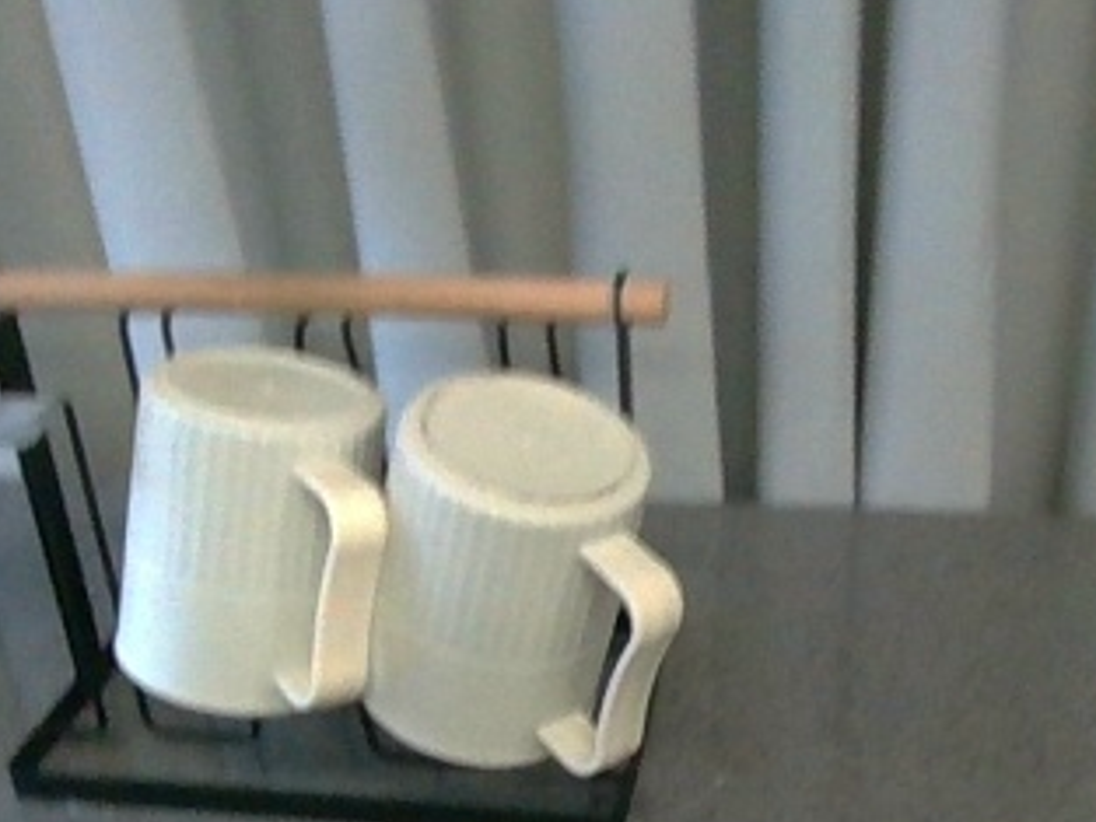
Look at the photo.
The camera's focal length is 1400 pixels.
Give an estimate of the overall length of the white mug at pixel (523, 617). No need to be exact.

Maybe 0.12 m.

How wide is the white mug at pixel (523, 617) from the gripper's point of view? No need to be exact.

Best guess: 0.08 m.

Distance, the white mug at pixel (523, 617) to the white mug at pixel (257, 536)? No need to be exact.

I'd say 0.09 m.

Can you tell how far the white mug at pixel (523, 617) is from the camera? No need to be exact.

Maybe 0.40 m.

